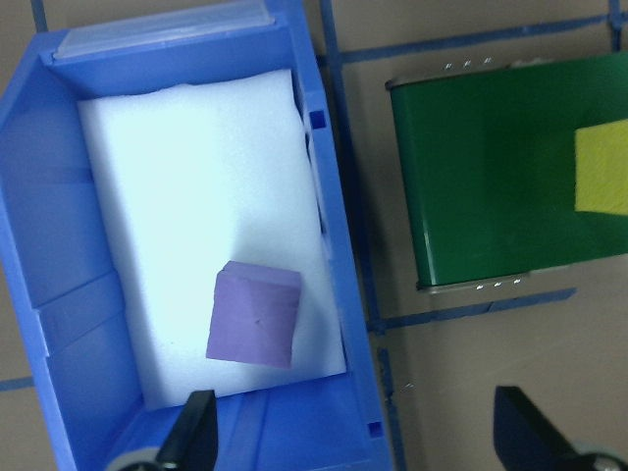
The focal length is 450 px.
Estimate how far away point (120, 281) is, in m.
0.370
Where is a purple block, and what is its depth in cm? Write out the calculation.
Location: (252, 316)
Opposite edges: (247, 363), (261, 266)
Apparent size = √((261 - 247)² + (363 - 266)²) = 98 px
Physical size ≈ 7.4 cm
Depth = focal length · physical size / apparent size = 450 · 7.4 / 98 = 34.0 cm
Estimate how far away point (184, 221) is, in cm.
36.7
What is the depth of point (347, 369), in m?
0.374
